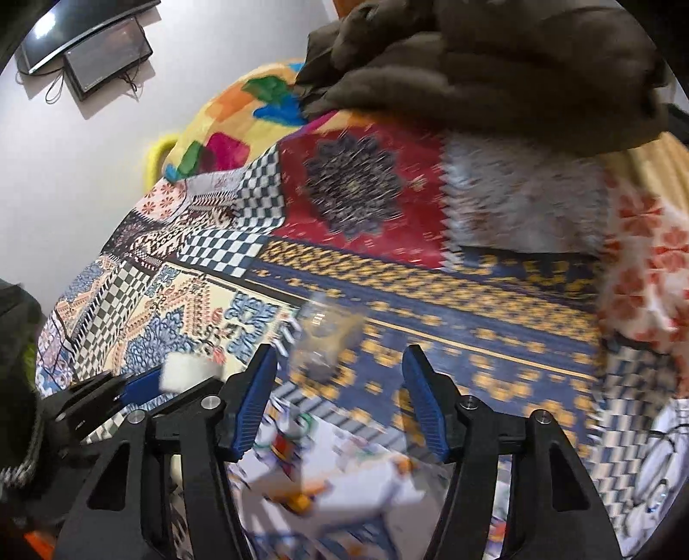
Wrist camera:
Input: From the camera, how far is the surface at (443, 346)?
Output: 14.6 centimeters
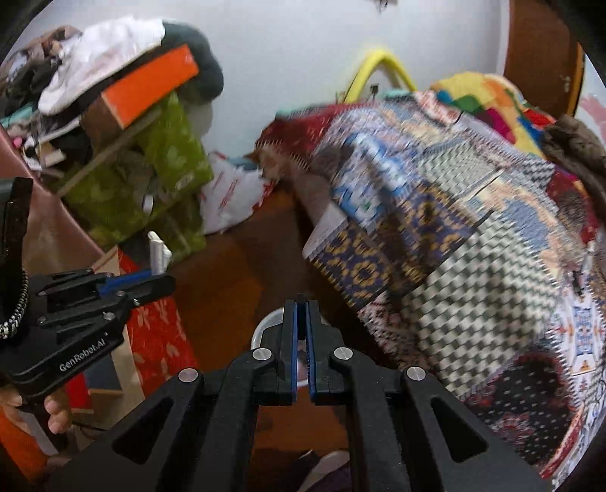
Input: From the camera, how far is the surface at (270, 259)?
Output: 84.2 centimeters
